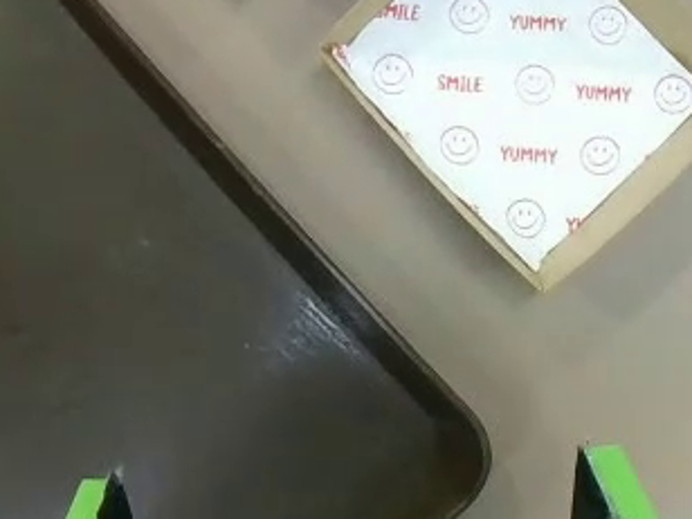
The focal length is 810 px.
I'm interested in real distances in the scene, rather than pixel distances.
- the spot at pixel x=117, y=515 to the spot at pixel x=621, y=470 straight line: 84 mm
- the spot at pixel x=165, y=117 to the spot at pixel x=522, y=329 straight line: 195 mm
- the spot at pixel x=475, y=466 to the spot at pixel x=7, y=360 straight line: 238 mm
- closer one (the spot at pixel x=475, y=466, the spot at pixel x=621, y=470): The spot at pixel x=621, y=470
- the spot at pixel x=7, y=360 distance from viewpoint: 394 mm
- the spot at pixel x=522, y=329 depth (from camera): 368 mm
